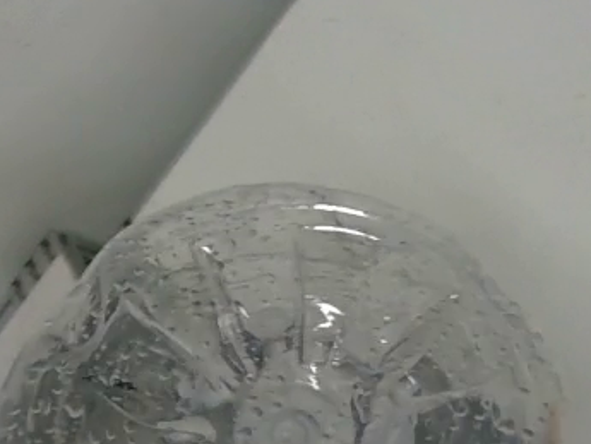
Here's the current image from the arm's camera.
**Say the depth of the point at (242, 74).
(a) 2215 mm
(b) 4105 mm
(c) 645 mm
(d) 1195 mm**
(c)

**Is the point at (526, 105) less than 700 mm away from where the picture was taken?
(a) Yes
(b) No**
(a)

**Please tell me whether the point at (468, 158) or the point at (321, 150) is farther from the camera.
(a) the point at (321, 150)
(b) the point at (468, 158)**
(a)

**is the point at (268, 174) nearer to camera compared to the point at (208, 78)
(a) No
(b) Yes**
(b)

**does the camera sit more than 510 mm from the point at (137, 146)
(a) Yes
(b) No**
(a)

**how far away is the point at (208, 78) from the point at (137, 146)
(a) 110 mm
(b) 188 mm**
(a)

